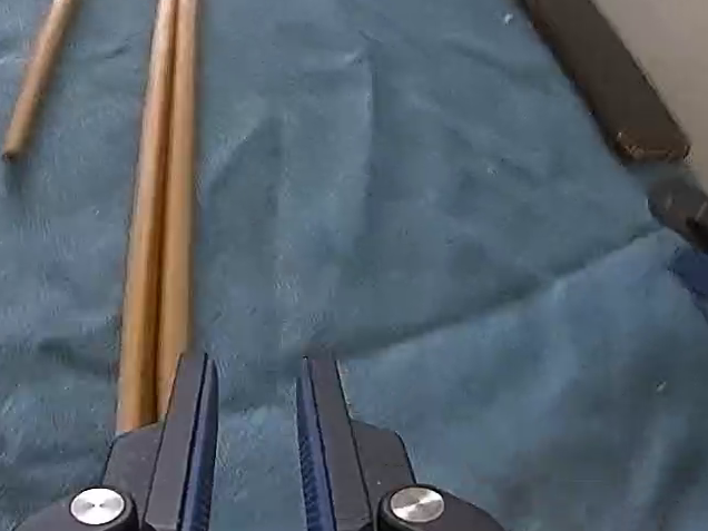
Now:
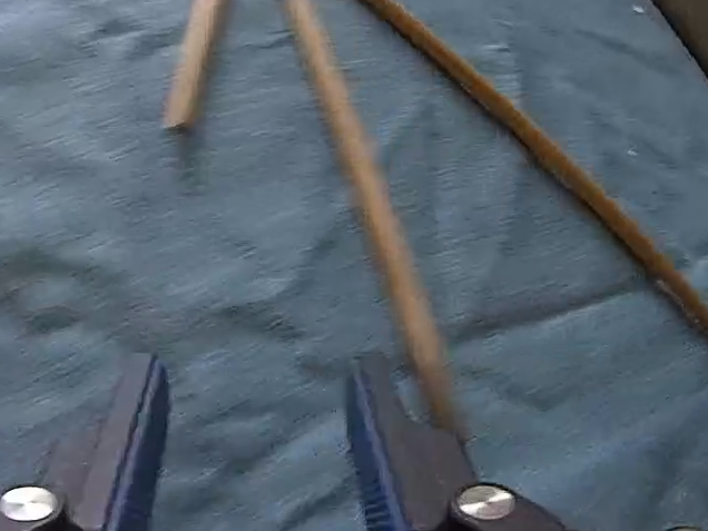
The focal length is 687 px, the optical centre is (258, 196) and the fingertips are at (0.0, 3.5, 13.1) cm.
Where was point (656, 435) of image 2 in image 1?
[503, 468]
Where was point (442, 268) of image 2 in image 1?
[276, 297]
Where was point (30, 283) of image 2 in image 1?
out of view
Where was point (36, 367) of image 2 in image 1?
out of view
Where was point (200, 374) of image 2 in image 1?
[15, 415]
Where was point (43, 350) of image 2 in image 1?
out of view
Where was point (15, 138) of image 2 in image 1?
out of view
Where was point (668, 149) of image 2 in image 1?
[529, 167]
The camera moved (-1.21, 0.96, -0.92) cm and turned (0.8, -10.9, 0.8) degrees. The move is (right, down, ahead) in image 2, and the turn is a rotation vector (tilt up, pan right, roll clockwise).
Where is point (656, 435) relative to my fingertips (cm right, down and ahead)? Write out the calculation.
Match in image 1: (503, 468)
Lens distortion: too large to triangulate
Depth by eye ~ 17.3 cm
Right of the camera ~ 12.0 cm
Down from the camera ~ 7.2 cm
Offset = (right, down, depth) - fingertips = (12.0, 7.2, 17.3) - (0.0, 3.5, 13.1) = (12.0, 3.7, 4.2) cm
Is that point where the fingertips would close? no
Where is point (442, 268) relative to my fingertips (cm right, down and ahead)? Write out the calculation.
Match in image 1: (276, 297)
Lens distortion: small
Without the rotation = (276, 297) rotated by (-0.8, 10.9, -0.8) degrees = (411, 308)
Parallax in y = 308 - 268 = 40 px
Pixels from centre = 308 - 196 = 112 px
Depth = (focal length * move down - pixels from centre * move ahead) / parallax = (687 * 0.96 - 112 * (-0.92)) / 40 = (659.52 - (-103.04)) / 40 = 762.56 / 40 = 19.1 cm
Right of the camera ~ 5.3 cm
Down from the camera ~ 2.1 cm
Offset = (right, down, depth) - fingertips = (5.3, 2.1, 19.1) - (0.0, 3.5, 13.1) = (5.3, -1.4, 6.0) cm
Is that point where the fingertips would close? no
